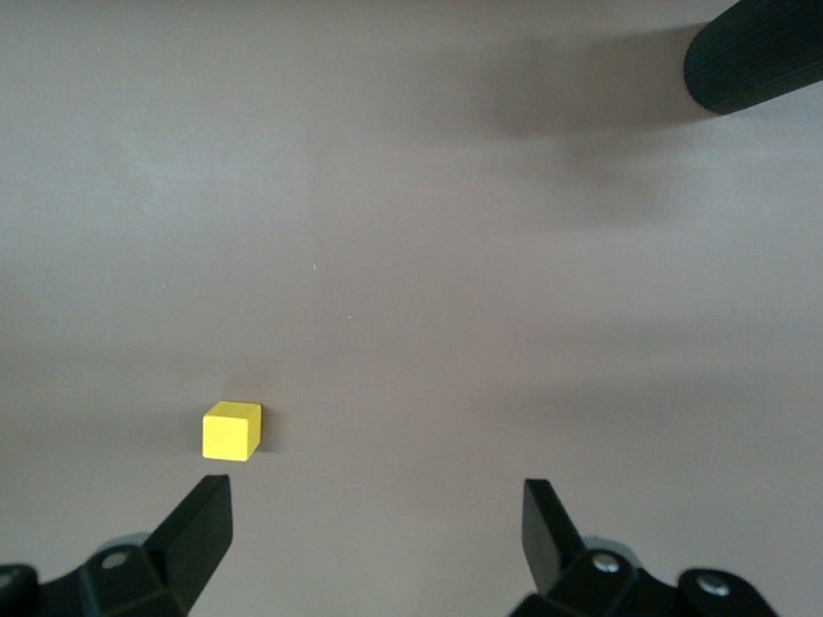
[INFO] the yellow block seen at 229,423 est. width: 5.9 cm
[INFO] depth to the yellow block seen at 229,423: 53.2 cm
